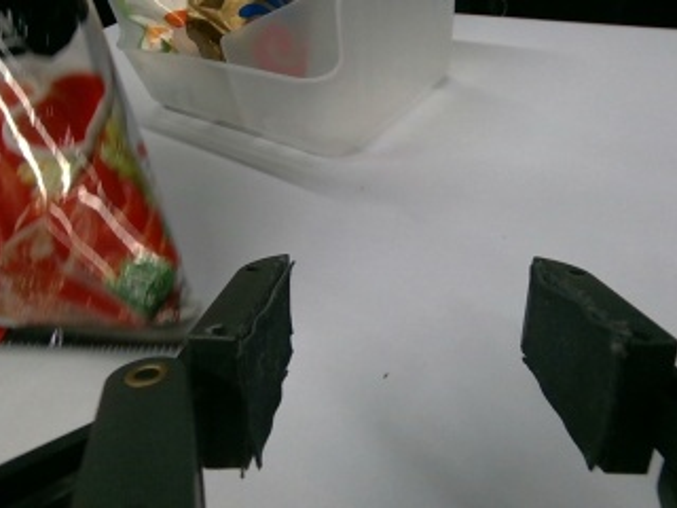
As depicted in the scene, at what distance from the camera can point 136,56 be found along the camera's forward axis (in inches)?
13.17

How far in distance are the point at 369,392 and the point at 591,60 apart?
275mm

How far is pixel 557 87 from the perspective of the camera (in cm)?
28.2

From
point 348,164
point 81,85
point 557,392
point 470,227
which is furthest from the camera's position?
point 348,164

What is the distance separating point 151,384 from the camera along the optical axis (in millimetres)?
67

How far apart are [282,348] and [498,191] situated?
167mm

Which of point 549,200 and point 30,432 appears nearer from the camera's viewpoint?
point 30,432

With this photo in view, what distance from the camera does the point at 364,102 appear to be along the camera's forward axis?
0.841 feet

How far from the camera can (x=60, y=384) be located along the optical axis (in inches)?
7.66

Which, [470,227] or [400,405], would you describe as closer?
[400,405]

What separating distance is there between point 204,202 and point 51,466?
21.6 cm

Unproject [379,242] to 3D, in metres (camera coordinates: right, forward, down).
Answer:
(0.019, 0.213, -0.005)

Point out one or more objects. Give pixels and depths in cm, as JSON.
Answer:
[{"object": "packet", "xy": [30, 178], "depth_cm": 17.3}]

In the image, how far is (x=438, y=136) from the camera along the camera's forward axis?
268mm

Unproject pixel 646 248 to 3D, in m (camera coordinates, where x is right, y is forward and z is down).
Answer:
(0.125, 0.180, -0.002)

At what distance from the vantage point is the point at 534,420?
0.14m

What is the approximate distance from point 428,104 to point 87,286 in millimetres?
224

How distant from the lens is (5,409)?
0.629ft
